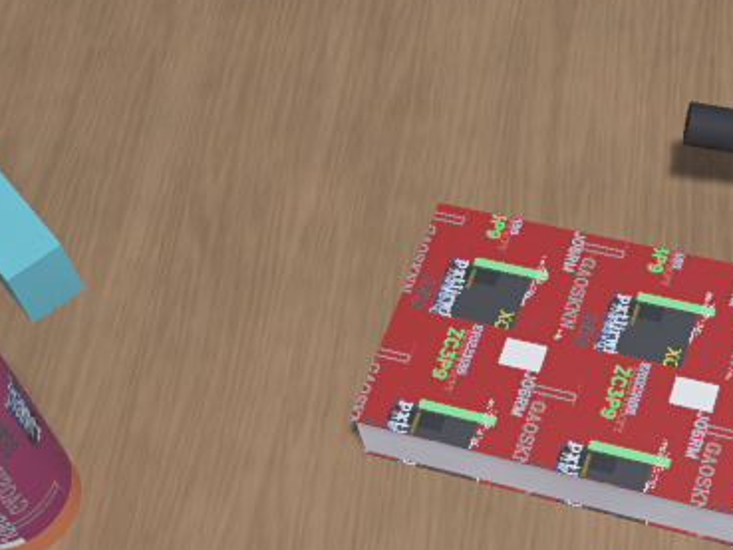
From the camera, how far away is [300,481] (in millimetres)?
818

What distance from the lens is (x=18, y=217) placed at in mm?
884

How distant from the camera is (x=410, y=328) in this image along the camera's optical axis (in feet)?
2.68

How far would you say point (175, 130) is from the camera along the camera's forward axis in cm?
95.5

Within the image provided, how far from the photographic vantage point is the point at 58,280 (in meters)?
0.89

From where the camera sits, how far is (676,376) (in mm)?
778

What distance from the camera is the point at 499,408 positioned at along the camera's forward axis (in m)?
0.78

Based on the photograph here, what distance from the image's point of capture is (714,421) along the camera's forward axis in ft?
2.50

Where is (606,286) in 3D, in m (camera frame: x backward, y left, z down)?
(-0.811, -0.116, 0.006)

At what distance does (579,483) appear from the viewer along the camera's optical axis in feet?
2.52
